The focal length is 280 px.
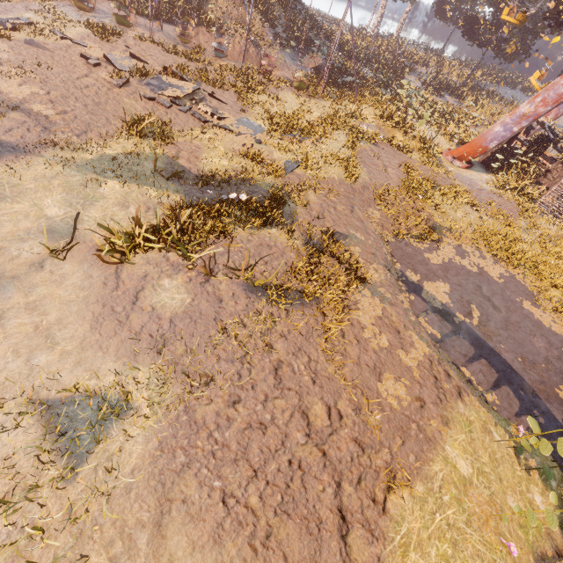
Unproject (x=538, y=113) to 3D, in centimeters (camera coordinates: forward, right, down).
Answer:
(1709, 1562, -1018)

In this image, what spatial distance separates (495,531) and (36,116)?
53.0 feet

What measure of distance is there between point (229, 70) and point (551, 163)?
2313 cm

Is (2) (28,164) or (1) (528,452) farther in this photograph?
(2) (28,164)

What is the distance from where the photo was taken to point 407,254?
37.9 ft

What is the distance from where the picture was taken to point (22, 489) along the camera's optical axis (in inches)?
153

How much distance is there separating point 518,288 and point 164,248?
14.6 metres

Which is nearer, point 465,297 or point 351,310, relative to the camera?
point 351,310

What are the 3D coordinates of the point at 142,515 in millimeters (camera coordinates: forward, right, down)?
(4129, -2032, 3426)

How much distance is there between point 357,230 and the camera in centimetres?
1061

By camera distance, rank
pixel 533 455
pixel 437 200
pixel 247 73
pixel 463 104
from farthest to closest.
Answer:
pixel 463 104 > pixel 247 73 > pixel 437 200 > pixel 533 455

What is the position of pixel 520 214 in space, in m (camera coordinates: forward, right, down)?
(17.41, 14.77, -4.16)

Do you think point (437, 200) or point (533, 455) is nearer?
point (533, 455)

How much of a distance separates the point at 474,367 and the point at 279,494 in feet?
23.6

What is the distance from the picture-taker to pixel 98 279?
6.22 m

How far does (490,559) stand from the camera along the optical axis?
16.6 ft

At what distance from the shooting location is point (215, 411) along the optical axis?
5250 millimetres

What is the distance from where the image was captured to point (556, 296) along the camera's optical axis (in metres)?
12.6

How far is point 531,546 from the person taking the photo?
5.68m

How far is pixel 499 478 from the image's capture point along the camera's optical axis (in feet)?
20.7

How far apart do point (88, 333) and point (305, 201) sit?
25.4 feet

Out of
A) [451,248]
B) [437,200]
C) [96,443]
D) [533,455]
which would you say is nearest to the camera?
[96,443]

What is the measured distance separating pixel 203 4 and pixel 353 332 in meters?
29.0
